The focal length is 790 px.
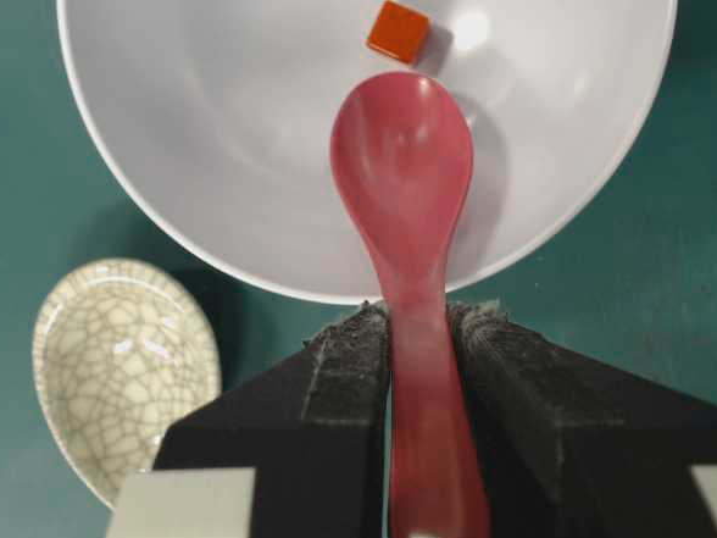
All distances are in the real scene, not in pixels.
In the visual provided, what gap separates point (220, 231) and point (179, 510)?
14.5 centimetres

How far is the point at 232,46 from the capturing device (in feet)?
0.788

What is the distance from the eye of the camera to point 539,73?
22.9cm

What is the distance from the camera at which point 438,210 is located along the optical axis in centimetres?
17.8

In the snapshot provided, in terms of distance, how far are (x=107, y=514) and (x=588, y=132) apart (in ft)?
0.708

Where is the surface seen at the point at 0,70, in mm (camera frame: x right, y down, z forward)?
(-123, -68, 272)

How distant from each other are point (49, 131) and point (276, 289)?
4.81 inches

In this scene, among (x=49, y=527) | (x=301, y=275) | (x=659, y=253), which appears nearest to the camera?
(x=301, y=275)

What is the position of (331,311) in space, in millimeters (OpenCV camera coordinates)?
(-9, 15, 273)

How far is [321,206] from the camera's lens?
0.760 feet

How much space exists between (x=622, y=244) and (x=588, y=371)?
0.560 feet

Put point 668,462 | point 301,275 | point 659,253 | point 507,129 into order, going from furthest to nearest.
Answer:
1. point 659,253
2. point 507,129
3. point 301,275
4. point 668,462

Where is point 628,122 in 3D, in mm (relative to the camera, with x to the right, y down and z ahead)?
(65, -35, 192)

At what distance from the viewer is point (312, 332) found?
27.4 centimetres

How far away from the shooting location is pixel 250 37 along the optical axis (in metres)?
0.243

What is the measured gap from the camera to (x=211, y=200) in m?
0.218

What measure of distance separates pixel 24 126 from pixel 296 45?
102 millimetres

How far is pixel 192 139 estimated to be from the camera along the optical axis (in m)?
0.227

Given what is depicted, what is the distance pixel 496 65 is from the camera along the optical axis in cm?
24.0

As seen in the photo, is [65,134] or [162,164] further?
[65,134]

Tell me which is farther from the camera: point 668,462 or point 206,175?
point 206,175

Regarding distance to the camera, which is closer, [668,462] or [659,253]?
[668,462]
